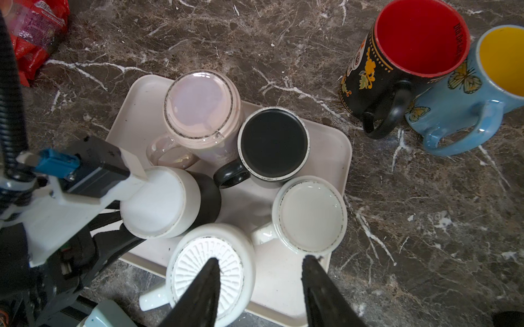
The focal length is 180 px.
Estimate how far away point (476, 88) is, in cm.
20.1
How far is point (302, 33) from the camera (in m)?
0.344
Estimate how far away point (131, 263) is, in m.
0.259
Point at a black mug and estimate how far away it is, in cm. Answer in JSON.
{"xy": [273, 135], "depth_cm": 20.2}
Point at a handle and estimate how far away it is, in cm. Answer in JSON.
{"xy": [457, 149], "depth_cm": 21.9}
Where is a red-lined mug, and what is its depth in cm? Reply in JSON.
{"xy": [413, 48], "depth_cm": 25.9}
